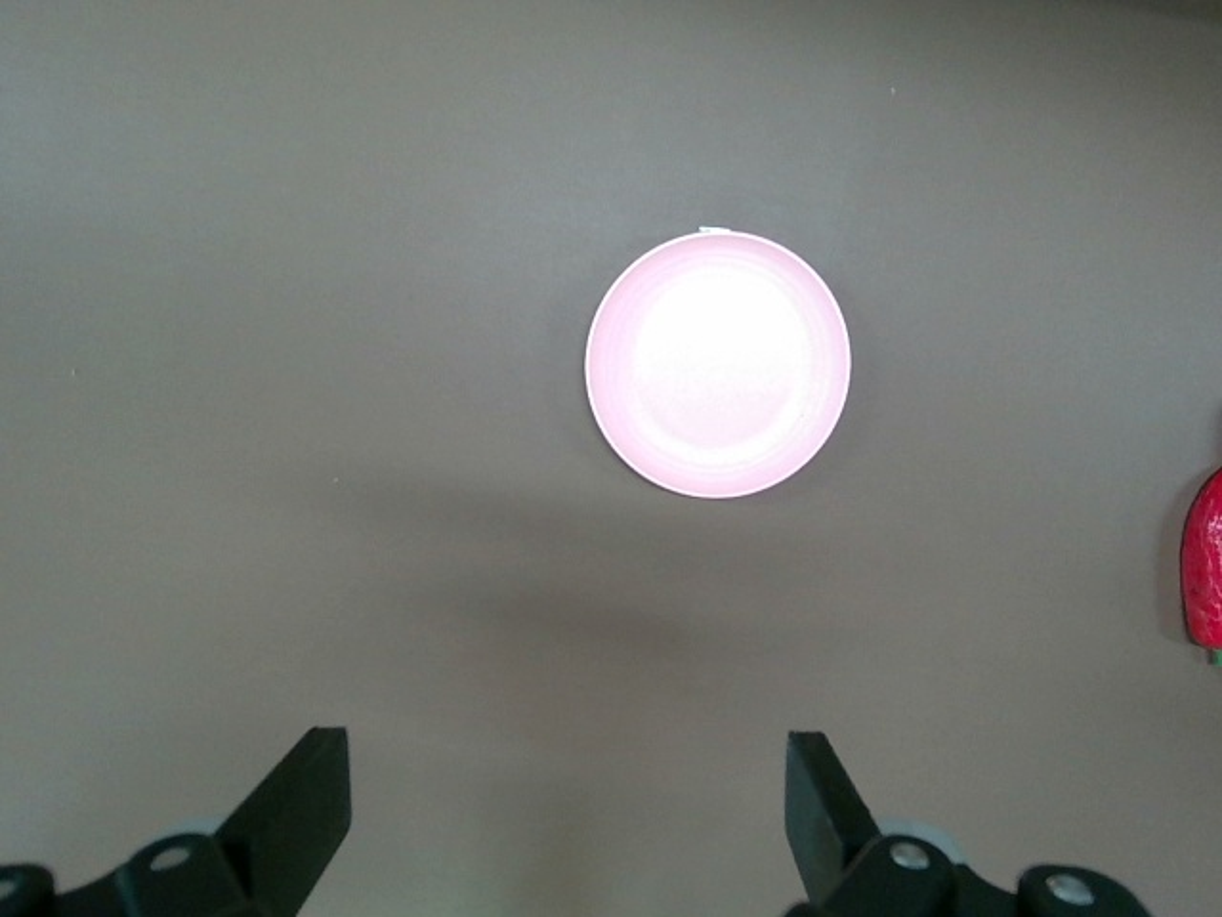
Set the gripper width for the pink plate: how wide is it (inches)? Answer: 7.8
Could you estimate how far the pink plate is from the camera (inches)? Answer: 22.3
